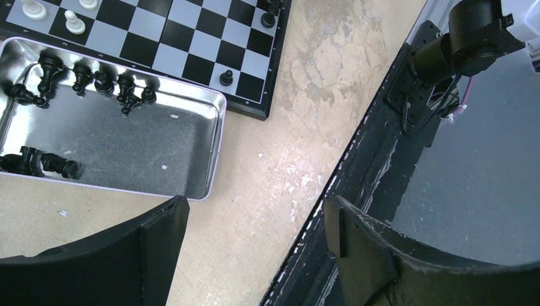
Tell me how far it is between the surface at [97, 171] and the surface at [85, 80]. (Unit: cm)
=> 9 cm
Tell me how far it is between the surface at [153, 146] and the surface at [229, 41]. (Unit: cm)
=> 15 cm
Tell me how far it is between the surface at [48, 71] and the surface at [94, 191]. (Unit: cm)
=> 12 cm
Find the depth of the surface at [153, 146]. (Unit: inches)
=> 12 in
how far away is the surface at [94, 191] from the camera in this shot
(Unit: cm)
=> 27 cm
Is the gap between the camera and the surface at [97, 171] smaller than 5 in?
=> nope
